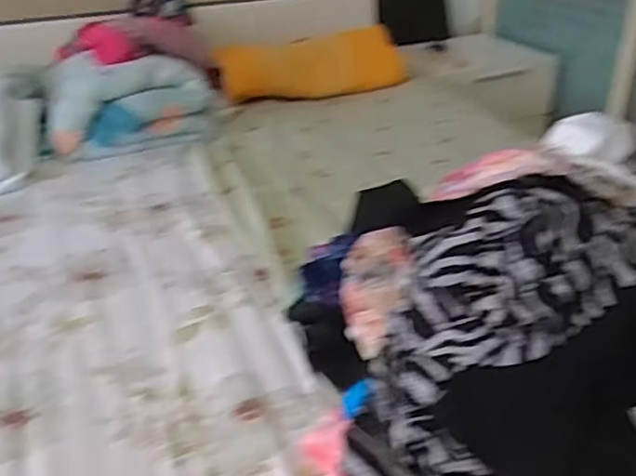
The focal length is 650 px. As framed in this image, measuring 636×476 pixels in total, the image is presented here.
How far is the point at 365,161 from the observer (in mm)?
1490

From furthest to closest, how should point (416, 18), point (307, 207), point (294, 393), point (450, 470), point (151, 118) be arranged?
point (416, 18), point (151, 118), point (307, 207), point (294, 393), point (450, 470)

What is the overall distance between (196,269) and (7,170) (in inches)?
24.27

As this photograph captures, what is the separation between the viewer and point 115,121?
146.3 cm

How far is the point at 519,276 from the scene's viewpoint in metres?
0.691

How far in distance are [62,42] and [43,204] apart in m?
0.814

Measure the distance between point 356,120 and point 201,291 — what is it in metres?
0.813

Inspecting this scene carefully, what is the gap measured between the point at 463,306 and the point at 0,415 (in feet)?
1.898

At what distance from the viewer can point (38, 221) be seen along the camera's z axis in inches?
48.23

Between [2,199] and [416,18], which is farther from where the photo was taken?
[416,18]

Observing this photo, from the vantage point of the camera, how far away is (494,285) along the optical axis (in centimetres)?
69.4

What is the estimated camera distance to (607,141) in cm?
84.9

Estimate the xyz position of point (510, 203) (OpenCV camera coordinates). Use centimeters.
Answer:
(22.3, -4.0, 74.7)

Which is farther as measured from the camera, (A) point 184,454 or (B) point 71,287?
(B) point 71,287

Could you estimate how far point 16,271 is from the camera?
3.610 feet

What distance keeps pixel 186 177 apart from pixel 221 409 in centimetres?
68.5

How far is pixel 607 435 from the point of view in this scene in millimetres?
684

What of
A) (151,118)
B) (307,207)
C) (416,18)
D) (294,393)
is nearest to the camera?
(294,393)

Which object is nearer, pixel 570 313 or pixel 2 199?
pixel 570 313

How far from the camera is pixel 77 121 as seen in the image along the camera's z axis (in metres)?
1.452

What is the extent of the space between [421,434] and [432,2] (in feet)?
6.422

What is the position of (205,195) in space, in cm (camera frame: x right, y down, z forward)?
(-22.8, -8.6, 131.8)

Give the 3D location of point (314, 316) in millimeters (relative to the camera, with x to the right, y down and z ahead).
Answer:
(-4, 102, 838)
